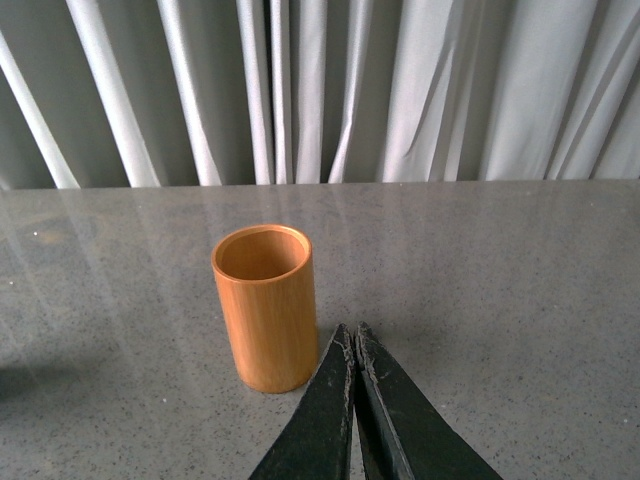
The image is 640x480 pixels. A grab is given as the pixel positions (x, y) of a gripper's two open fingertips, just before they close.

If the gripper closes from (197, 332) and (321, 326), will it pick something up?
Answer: No

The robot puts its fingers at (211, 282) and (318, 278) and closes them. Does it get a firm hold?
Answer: Yes

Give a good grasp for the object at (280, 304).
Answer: [[211, 286], [318, 271]]

